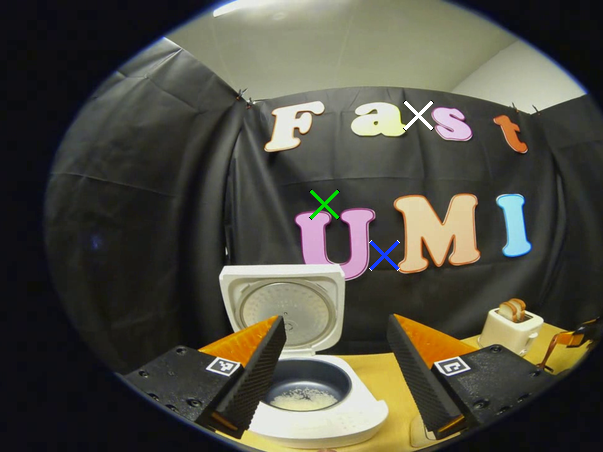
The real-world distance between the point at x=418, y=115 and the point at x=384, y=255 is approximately 671 mm.
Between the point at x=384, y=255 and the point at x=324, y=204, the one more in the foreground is the point at x=384, y=255.
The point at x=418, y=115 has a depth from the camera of 607 mm.
